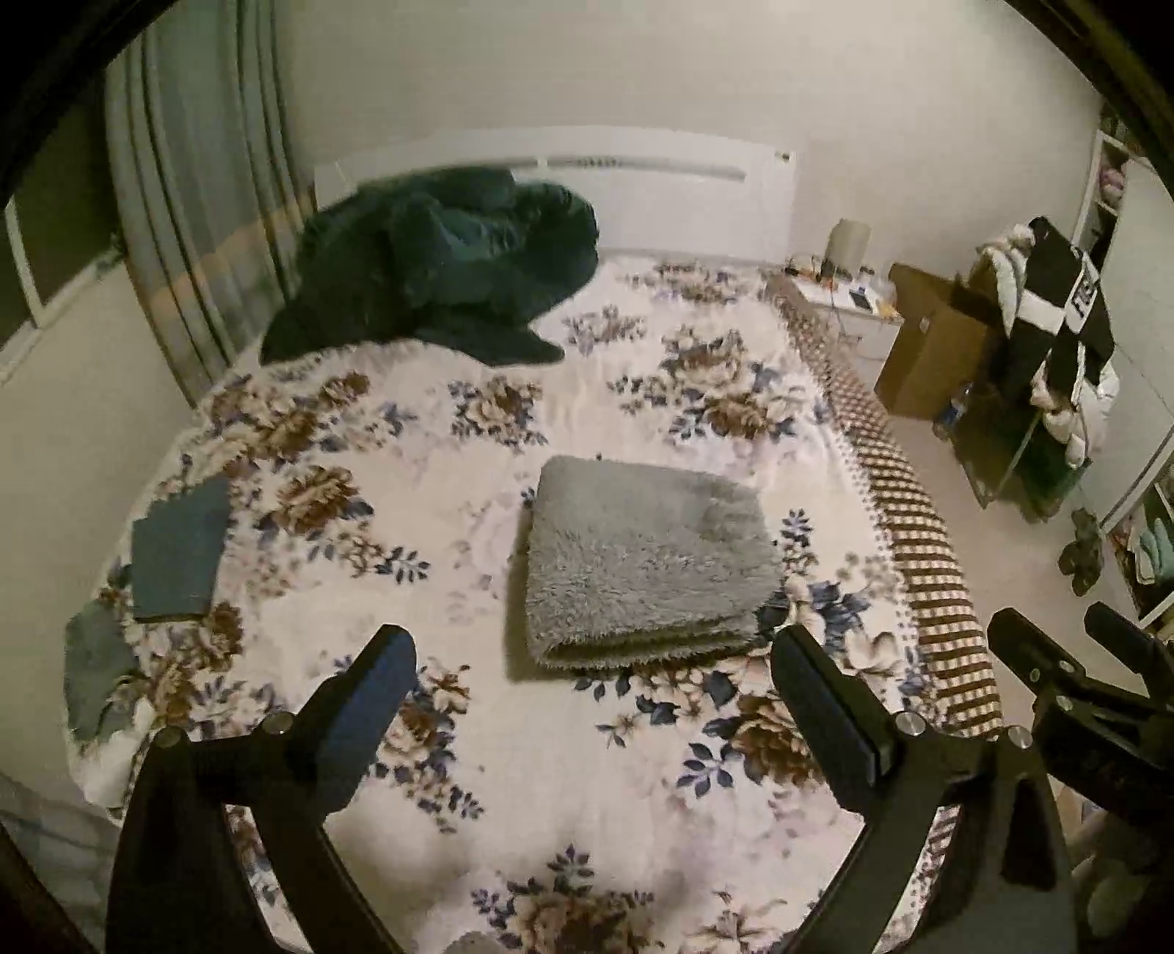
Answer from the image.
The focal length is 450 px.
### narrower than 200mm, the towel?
no

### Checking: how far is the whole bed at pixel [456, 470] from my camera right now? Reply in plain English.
The camera is separated from the whole bed by 892mm.

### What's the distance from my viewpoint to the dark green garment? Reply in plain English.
From where the picture was taken, the dark green garment is about 1119mm away.

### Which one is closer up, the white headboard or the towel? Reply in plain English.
Of the white headboard and the towel, the lower depth value goes to the towel.

